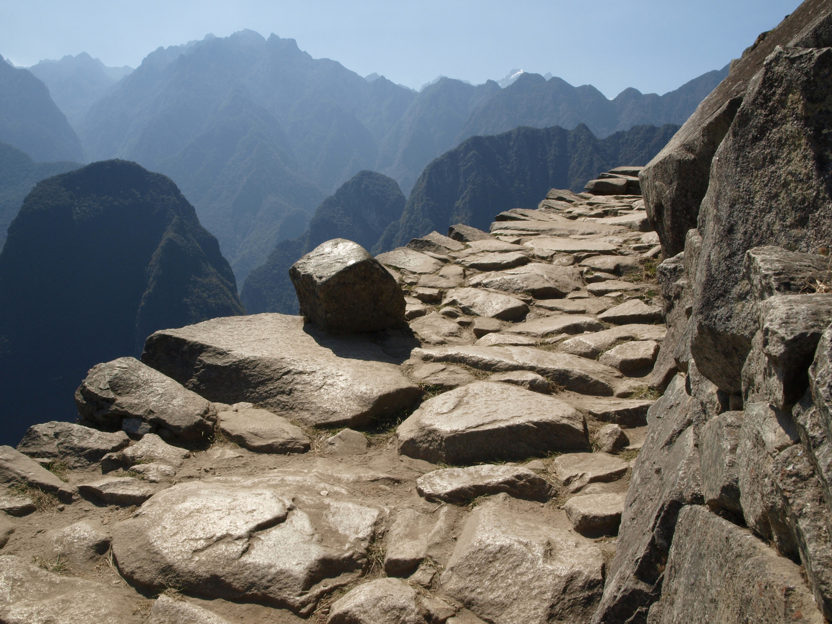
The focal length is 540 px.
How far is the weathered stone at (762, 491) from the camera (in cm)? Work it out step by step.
Edge pixels: (767, 402), (766, 539)
Real size ≈ 27.9 cm
Apparent size = √((767 − 766)² + (539 − 402)²) = 137 px
Distance from the camera = focal length × real size / apparent size = 540 × 27.9 / 137 = 110.0 cm
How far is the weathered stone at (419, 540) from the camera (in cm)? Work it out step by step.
Edge pixels: (451, 505), (386, 572)
Real size ≈ 36.8 cm
Apparent size = √((451 − 386)² + (572 − 505)²) = 93 px
Distance from the camera = focal length × real size / apparent size = 540 × 36.8 / 93 = 213.7 cm
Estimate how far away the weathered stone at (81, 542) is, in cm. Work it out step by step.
Edge pixels: (46, 541), (110, 541)
Real size ≈ 24.7 cm
Apparent size = 110 − 46 = 64 px
Distance from the camera = focal length × real size / apparent size = 540 × 24.7 / 64 = 208.4 cm
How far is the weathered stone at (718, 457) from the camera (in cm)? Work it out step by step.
Edge pixels: (725, 411), (724, 510)
Real size ≈ 24.6 cm
Apparent size = √((725 − 724)² + (510 − 411)²) = 99 px
Distance from the camera = focal length × real size / apparent size = 540 × 24.6 / 99 = 134.2 cm
